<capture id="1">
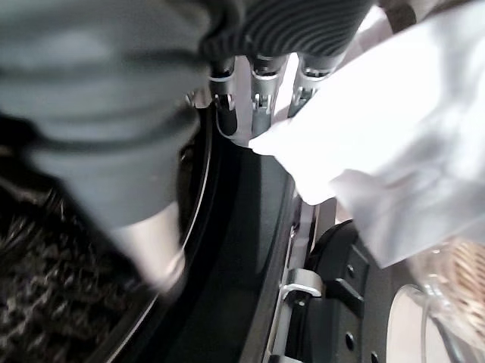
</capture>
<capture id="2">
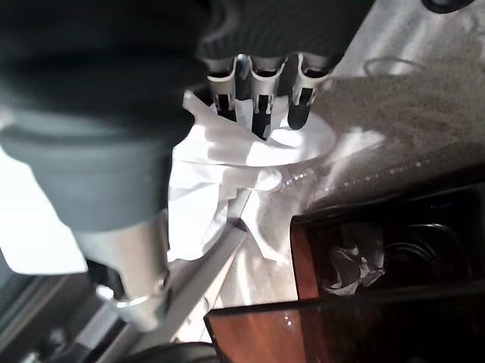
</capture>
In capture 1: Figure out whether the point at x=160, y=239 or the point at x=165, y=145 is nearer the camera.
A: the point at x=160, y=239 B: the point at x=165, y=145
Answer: B
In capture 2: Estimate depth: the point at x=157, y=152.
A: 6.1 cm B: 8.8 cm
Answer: A
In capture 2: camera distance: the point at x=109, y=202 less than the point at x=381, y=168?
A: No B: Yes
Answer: B
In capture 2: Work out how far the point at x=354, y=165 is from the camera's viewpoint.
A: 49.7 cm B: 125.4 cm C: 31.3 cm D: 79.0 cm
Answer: A
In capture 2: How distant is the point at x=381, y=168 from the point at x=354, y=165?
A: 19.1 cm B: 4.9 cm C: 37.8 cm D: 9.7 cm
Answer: B
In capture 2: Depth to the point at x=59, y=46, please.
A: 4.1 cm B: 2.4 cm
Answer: A
